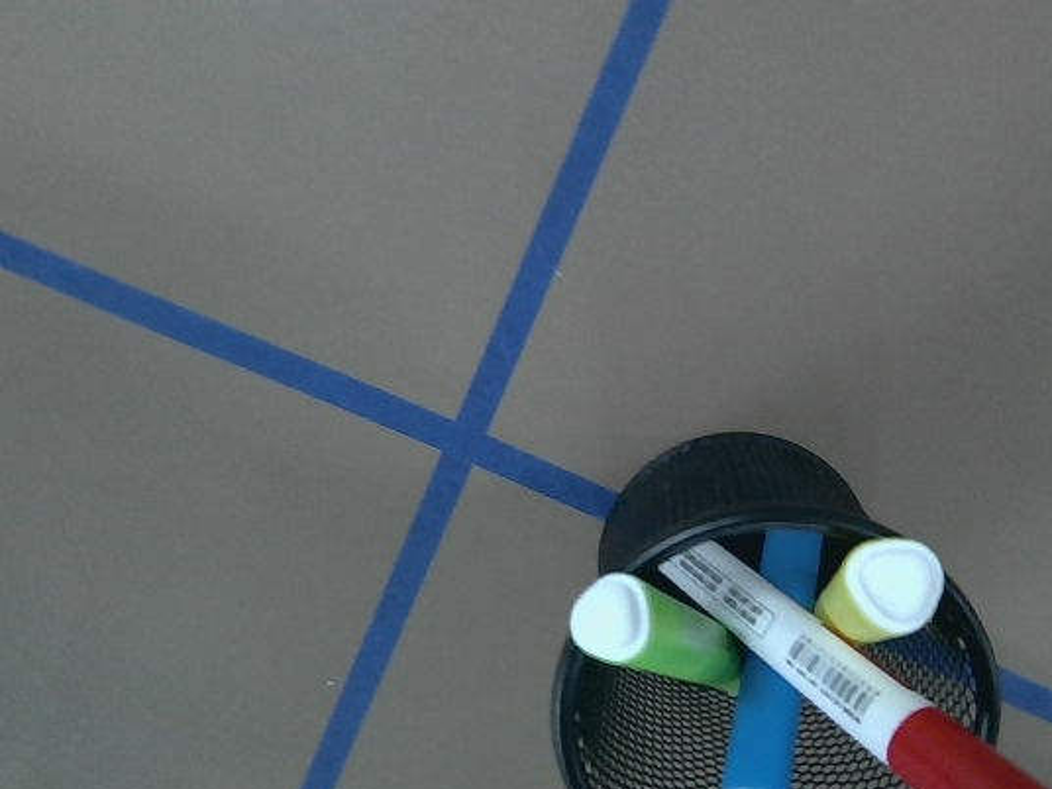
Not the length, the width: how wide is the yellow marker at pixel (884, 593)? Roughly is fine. My estimate is 0.02 metres.
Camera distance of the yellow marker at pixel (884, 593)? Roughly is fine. Looks like 0.16 metres.
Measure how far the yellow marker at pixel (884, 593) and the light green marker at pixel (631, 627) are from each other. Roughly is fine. The distance is about 0.04 metres.
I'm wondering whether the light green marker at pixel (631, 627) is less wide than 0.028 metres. yes
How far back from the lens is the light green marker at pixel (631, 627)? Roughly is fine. The camera is 0.16 metres from the light green marker at pixel (631, 627).
